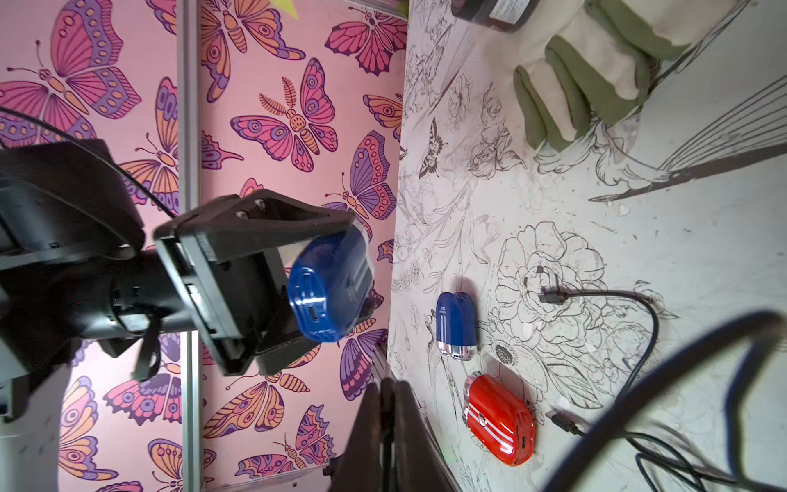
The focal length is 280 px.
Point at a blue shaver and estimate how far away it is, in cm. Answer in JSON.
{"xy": [330, 285], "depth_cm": 14.3}
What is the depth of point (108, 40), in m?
0.470
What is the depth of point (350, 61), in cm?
59.8
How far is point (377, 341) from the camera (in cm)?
70.3
